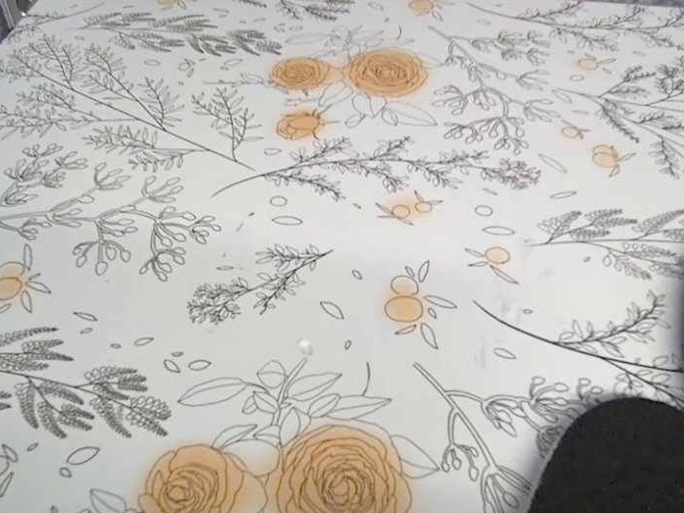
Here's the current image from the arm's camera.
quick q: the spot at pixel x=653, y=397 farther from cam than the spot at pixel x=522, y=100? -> no
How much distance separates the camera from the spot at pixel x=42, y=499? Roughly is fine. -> 0.18m.
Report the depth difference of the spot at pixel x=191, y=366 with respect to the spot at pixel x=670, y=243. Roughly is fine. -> Roughly -0.04m.
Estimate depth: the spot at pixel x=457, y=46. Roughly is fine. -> It's about 0.34m away.
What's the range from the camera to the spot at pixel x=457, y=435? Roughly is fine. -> Around 0.19m.
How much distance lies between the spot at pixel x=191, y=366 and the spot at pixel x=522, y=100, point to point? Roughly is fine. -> About 0.19m apart.
